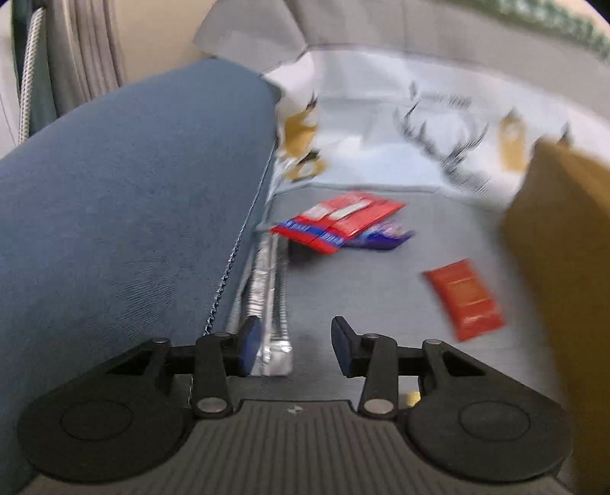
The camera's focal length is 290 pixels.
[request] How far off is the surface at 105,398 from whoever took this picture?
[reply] 0.053 m.
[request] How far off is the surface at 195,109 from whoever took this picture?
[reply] 0.181 m.
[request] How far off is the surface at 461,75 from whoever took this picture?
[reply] 0.357 m.
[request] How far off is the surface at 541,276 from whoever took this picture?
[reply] 0.201 m.
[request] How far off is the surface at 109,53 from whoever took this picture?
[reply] 0.477 m.
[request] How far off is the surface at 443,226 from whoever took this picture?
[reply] 0.279 m.
